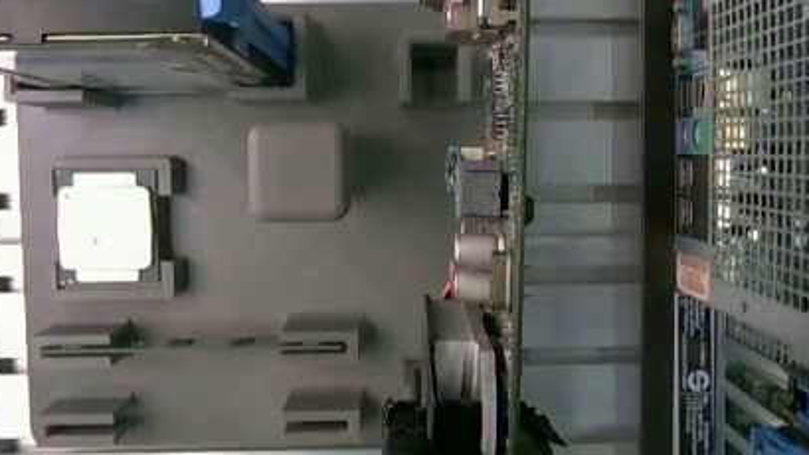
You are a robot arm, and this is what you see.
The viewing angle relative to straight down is 6 deg.
